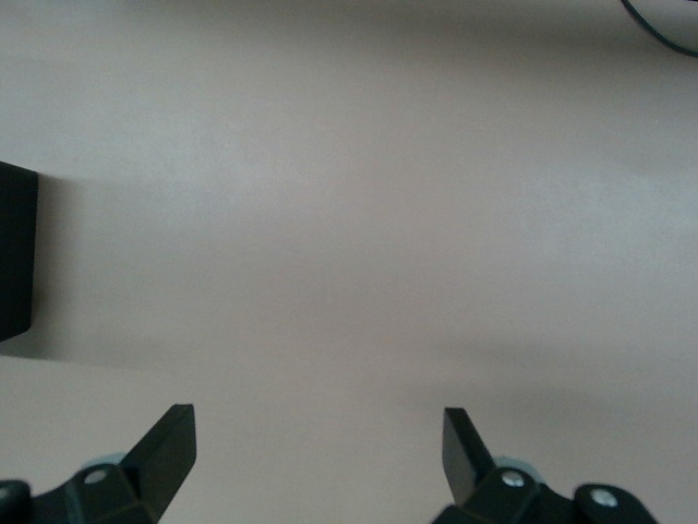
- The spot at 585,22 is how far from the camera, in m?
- 0.543 m
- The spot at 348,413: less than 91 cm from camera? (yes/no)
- yes
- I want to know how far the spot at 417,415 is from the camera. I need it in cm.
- 57.6 cm
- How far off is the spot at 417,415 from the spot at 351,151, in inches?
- 14.5 in
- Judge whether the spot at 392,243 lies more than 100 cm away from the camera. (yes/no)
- no
